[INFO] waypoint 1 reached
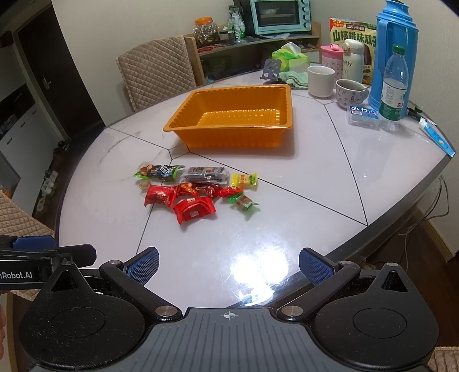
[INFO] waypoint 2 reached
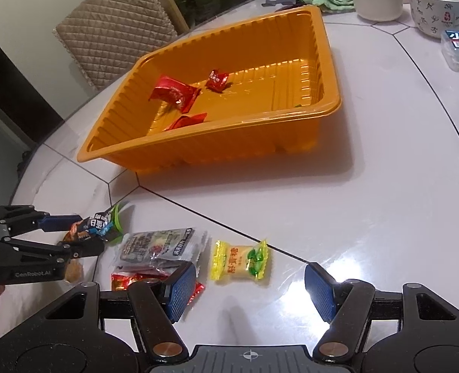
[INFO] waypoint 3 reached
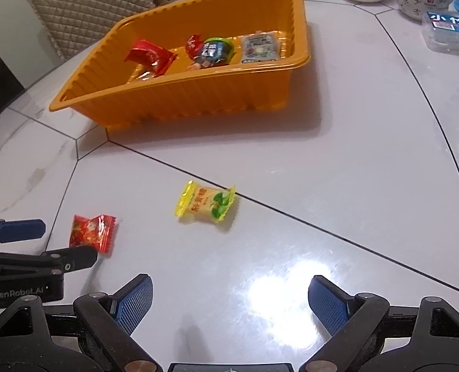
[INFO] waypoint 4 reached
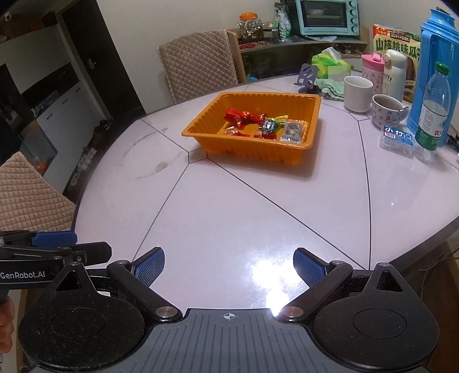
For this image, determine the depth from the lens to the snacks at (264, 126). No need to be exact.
approx. 0.48 m
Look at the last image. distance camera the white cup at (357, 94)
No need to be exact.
approx. 0.44 m
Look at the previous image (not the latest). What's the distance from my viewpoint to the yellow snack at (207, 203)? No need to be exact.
approx. 0.23 m
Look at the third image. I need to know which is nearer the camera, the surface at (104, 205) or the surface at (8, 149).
the surface at (104, 205)
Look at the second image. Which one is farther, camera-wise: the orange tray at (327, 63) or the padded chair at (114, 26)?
the padded chair
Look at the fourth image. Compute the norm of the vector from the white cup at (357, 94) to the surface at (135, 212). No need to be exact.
approx. 0.61 m
